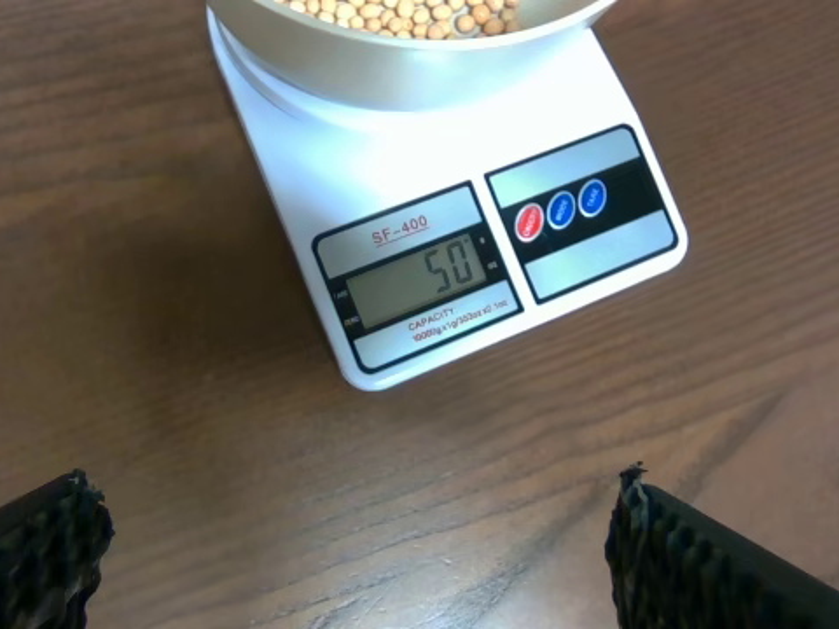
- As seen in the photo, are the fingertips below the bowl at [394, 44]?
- Yes.
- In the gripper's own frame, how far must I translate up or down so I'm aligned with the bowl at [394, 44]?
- You'd move 71 mm up.
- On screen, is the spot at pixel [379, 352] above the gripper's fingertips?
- Yes.
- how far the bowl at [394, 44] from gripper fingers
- I estimate 109 mm.
